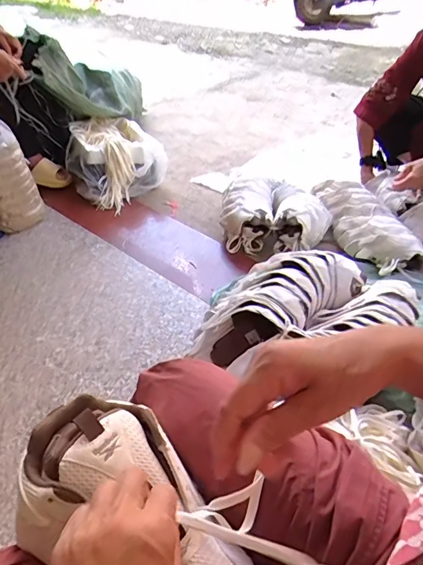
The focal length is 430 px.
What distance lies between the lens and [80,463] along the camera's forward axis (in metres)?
0.331

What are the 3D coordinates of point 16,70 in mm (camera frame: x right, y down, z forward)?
(-587, -637, 1280)

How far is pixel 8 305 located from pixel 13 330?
0.340ft

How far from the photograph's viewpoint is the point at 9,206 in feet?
4.470

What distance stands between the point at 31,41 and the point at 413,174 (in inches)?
52.92

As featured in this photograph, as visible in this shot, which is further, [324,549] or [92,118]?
[92,118]

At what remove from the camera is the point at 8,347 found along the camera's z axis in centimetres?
106.6

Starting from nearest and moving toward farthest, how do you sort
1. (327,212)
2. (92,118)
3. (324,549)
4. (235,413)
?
(235,413)
(324,549)
(327,212)
(92,118)

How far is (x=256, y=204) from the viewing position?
52.18 inches

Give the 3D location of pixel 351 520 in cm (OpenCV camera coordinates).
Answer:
(11.2, 19.0, 34.1)

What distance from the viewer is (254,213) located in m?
1.245

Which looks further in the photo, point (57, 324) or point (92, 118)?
point (92, 118)

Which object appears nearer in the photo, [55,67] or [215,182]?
[55,67]

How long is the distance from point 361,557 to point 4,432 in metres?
0.799

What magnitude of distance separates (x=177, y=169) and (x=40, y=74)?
2.223 ft

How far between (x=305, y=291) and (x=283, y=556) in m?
0.730

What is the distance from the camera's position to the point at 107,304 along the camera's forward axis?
3.841ft

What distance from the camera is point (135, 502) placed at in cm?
28.1

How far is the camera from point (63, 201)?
1548mm

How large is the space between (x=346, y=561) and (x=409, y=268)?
113.1cm

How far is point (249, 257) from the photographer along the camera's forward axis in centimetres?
130.5

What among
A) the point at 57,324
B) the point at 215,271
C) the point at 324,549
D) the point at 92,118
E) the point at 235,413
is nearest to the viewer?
the point at 235,413

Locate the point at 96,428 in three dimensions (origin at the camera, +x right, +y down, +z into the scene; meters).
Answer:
(-0.094, 0.119, 0.347)
